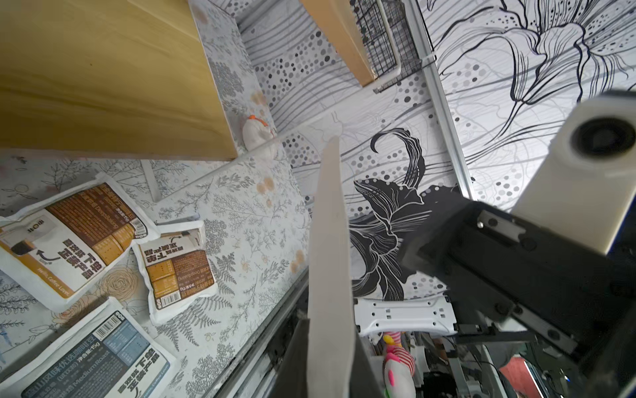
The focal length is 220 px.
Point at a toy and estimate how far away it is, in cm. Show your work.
Position in the image: (256, 133)
Opposite edges: (242, 137), (267, 123)
Size in pixels = √((267 - 242)² + (137 - 123)²) = 29 px
Real size ≈ 6.4 cm
Depth = focal length × real size / size in pixels = 220 × 6.4 / 29 = 48.6 cm
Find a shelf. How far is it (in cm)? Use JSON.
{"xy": [103, 75], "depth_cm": 16.8}
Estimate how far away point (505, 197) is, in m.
0.594
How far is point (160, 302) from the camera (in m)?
0.282
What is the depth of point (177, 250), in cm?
31.2
